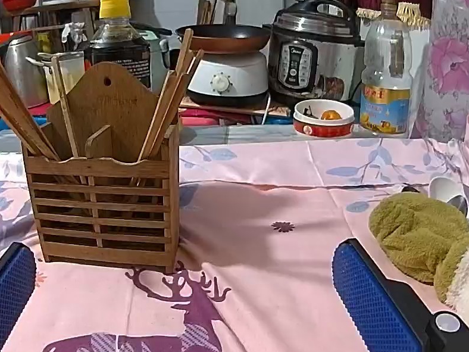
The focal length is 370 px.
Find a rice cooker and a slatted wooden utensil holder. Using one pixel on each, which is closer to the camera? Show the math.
Rice cooker: pixel (318, 49), depth ≈ 83.9 cm
Slatted wooden utensil holder: pixel (99, 210), depth ≈ 33.8 cm
Depths: 33.8 < 83.9
Answer: slatted wooden utensil holder
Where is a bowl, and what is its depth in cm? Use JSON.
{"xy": [308, 113], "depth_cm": 67.5}
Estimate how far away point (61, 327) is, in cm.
26.6
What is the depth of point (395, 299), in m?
0.069
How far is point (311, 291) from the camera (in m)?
0.298
